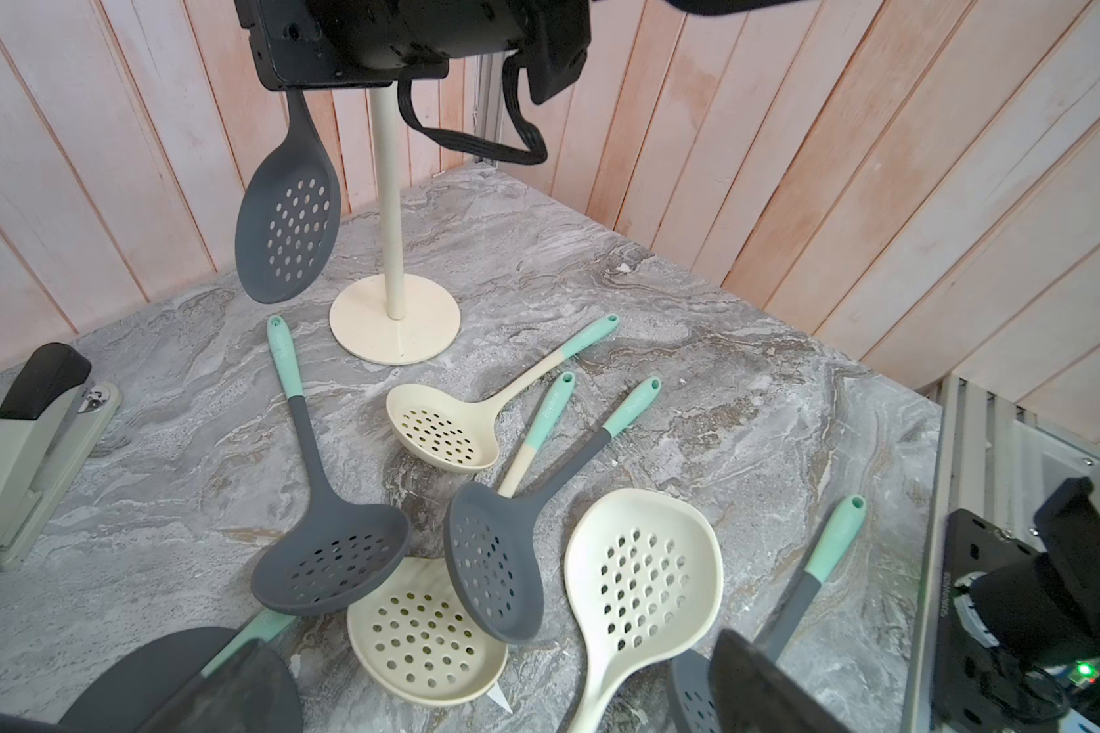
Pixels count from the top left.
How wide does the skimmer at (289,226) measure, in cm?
Roughly 6.0 cm.
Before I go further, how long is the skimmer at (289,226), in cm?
Roughly 10.5 cm.
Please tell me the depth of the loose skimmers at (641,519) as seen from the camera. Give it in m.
Roughly 0.328 m.
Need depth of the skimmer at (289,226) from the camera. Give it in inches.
Roughly 11.2 in.
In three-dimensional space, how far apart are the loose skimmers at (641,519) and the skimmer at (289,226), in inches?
Roughly 12.1 in.
